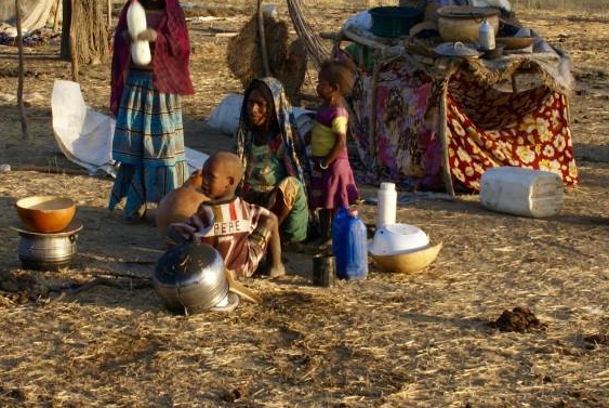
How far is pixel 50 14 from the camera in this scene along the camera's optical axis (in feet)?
60.7

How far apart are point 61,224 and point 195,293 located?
1.03m

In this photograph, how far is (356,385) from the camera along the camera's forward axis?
496 centimetres

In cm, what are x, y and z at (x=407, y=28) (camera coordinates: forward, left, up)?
(951, -79, 135)

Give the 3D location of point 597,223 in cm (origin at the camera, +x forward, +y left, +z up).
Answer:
(789, -184, -12)

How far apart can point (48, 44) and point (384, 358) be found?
13.2 m

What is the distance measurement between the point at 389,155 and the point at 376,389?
13.4 feet

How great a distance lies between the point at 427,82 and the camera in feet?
28.1

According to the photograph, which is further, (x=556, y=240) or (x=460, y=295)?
(x=556, y=240)

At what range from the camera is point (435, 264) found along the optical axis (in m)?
6.82

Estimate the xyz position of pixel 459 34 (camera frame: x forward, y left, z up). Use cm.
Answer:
(860, -108, 118)

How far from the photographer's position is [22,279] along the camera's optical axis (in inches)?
241

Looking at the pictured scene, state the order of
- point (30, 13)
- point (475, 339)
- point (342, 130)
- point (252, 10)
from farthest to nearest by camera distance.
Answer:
point (252, 10), point (30, 13), point (342, 130), point (475, 339)

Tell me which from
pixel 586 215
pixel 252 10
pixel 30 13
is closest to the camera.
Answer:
pixel 586 215

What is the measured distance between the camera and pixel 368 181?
29.3ft

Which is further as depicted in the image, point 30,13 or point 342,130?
point 30,13

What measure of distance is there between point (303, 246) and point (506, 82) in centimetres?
259

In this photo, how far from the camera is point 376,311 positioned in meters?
5.95

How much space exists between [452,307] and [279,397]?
4.78ft

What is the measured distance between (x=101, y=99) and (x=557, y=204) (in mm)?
5763

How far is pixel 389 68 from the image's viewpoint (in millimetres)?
8942

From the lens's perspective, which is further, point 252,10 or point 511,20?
point 252,10

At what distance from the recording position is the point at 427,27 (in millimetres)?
9001
